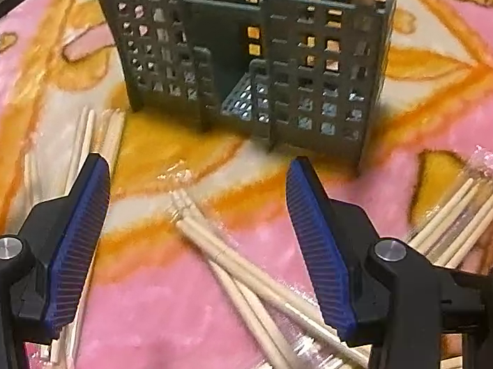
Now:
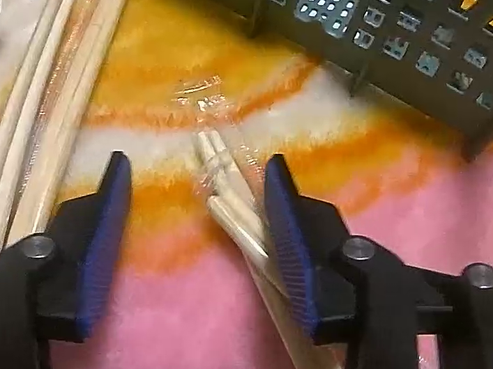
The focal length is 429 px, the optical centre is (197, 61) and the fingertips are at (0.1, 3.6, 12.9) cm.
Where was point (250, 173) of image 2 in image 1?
[204, 208]
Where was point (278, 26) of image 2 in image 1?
[217, 121]
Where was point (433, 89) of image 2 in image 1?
[315, 137]
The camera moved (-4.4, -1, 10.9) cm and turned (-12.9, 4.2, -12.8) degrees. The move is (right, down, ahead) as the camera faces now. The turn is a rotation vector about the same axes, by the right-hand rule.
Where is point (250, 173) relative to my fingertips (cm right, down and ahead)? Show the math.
In image 1: (204, 208)
Lens distortion: small
With the camera's turn undone = (204, 208) rotated by (12.9, -4.2, 12.8) degrees = (152, 102)
Disparity in x = 152 - 250 = -98 px
Pixels from centre = 152 - 197 = -45 px
Depth = (focal length * move right - pixels from centre * move ahead) / disparity = (429 * (-4.4) - (-45) * 10.9) / (-98) = (-1887.6 - (-490.5)) / (-98) = -1397.1 / (-98) = 14.3 cm
Right of the camera ≈ 1.8 cm
Down from the camera ≈ 3.9 cm
From the fingertips = (right, down, depth) - fingertips = (1.8, 3.9, 14.3) - (0.1, 3.6, 12.9) = (1.7, 0.3, 1.4) cm
Between the fingers? maybe
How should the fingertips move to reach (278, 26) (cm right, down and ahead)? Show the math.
In image 1: (217, 121)
Lens distortion: small
With the camera's turn undone = (217, 121) rotated by (12.9, -4.2, 12.8) degrees = (183, 24)
Disparity in x = 183 - 278 = -95 px
Pixels from centre = 183 - 197 = -14 px
Depth = (focal length * move right - pixels from centre * move ahead) / disparity = (429 * (-4.4) - (-14) * 10.9) / (-95) = (-1887.6 - (-152.6)) / (-95) = -1735 / (-95) = 18.3 cm
Right of the camera = (x - centre x) * depth / focal length = (278 - 197) * 18.3 / 429 = 3.5 cm
Down from the camera = (y - centre y) * depth / focal length = (26 - 61) * 18.3 / 429 = -1.5 cm
From the fingertips = (right, down, depth) - fingertips = (3.5, -1.5, 18.3) - (0.1, 3.6, 12.9) = (3.4, -5.1, 5.4) cm
Between the fingers? no
